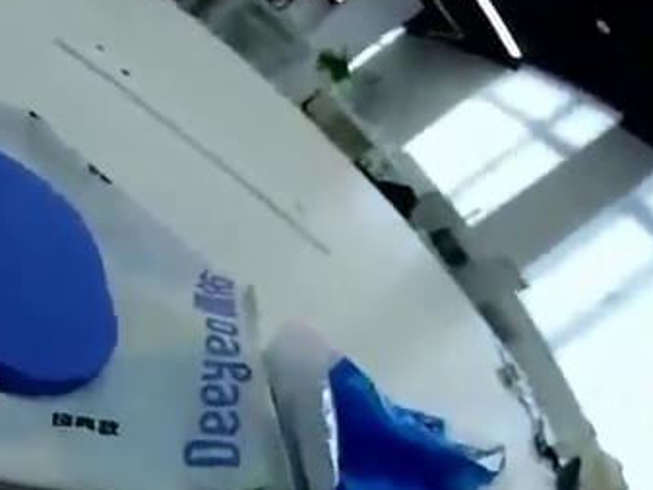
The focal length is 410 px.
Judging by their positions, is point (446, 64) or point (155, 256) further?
point (446, 64)

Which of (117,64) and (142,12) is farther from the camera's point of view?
(142,12)

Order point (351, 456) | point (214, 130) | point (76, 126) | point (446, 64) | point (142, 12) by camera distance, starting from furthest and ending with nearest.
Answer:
point (446, 64)
point (142, 12)
point (214, 130)
point (76, 126)
point (351, 456)

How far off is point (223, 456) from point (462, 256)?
8.011 feet

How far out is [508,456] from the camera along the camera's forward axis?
463mm

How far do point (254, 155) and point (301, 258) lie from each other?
0.429 ft

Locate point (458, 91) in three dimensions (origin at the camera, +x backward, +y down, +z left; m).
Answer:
(-4.411, -1.829, -1.506)

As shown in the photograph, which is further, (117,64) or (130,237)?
(117,64)

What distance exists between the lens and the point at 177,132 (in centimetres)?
27.5

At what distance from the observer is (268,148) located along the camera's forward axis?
17.13 inches

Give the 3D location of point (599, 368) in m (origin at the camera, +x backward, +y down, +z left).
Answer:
(-1.853, 0.602, -1.532)

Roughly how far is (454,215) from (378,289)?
2809 mm

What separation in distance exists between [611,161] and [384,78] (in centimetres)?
387.9

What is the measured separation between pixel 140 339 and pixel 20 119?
0.102 m

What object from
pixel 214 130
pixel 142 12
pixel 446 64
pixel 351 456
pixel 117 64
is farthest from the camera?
pixel 446 64

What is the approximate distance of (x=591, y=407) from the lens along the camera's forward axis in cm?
174.8

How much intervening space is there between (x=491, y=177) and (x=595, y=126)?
3.541 feet

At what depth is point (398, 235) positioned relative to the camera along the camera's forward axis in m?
0.796

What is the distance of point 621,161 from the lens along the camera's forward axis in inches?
98.84

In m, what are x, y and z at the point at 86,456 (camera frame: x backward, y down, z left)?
(-0.076, 0.047, 0.058)

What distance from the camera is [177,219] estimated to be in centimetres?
20.2

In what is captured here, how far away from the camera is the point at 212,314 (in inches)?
5.67

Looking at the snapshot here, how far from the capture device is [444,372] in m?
0.432
